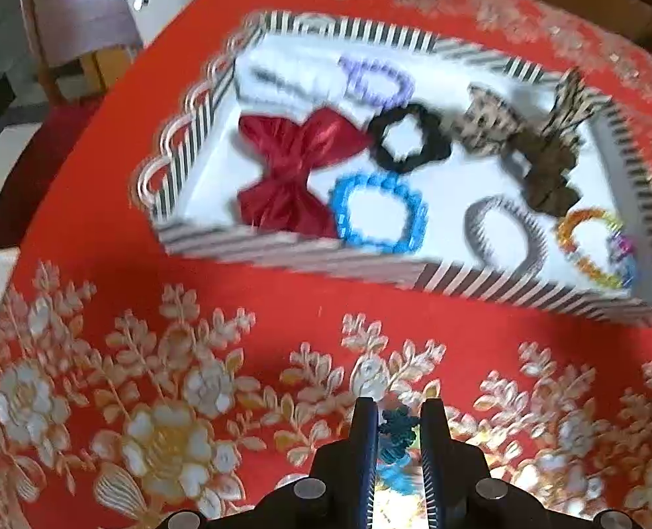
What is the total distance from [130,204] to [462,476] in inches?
9.93

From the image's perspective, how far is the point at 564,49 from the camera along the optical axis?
0.41 meters

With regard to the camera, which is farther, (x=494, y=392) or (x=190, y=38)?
(x=190, y=38)

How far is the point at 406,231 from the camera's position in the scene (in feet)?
0.80

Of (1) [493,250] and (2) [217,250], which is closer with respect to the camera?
(2) [217,250]

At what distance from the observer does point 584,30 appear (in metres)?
0.47

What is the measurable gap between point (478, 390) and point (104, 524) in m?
0.22

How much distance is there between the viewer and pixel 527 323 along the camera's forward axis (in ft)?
0.73

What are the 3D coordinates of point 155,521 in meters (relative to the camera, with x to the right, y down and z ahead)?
(-0.091, 0.122, 0.162)

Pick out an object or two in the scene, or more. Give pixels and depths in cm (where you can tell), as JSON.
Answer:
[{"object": "cloth", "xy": [150, 346], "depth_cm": 20.5}, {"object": "flower chain", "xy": [398, 436]}]

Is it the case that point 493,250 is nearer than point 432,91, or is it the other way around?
point 493,250

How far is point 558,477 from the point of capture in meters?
0.18

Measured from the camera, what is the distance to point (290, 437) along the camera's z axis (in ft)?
0.61

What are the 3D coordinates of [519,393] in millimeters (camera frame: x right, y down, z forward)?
(107, 71, 201)

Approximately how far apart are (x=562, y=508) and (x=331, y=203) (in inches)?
8.87

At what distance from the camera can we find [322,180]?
0.26 metres

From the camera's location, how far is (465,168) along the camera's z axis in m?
0.27

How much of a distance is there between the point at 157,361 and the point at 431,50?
31.5 cm
